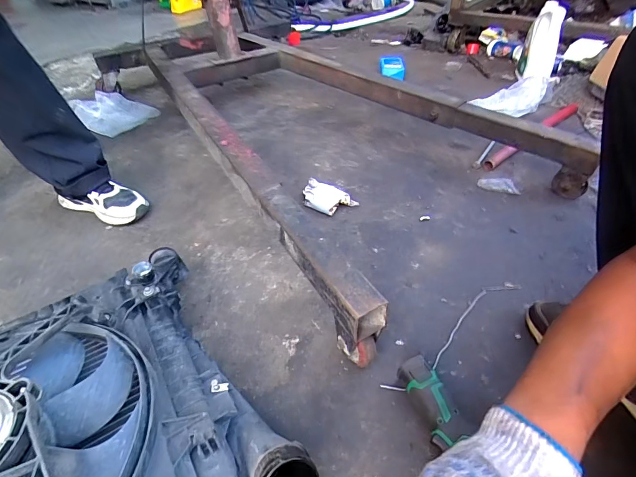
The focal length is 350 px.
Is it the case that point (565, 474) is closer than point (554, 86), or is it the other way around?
point (565, 474)

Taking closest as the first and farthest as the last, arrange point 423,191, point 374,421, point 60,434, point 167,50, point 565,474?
point 565,474 < point 60,434 < point 374,421 < point 423,191 < point 167,50

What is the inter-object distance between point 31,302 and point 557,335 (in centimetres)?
95.9

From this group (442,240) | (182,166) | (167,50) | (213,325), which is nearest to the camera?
(213,325)

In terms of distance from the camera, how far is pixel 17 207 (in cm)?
107.8

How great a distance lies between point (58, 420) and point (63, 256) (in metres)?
0.607

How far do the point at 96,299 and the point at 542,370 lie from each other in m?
0.653

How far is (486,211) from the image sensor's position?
3.151 feet

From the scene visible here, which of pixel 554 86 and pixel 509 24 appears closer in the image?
pixel 554 86

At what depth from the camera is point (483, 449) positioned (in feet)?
0.869

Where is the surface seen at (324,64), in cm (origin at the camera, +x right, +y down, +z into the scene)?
(2.8, -75.0, 150.1)

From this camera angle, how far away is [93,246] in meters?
0.919

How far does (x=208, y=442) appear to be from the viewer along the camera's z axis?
1.408 feet

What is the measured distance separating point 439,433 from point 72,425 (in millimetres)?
486

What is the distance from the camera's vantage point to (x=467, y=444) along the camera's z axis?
27.8cm

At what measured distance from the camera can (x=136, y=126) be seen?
152.9 cm

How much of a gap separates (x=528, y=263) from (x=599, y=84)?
3.579 ft

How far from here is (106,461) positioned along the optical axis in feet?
1.282

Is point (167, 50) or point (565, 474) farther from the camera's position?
point (167, 50)

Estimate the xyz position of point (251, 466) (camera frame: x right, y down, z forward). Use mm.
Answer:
(-83, 284, 434)

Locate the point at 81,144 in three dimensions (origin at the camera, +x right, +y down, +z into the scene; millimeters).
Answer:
(-637, -254, 936)

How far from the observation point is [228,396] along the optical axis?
512mm

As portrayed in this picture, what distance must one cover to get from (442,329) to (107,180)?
950 mm
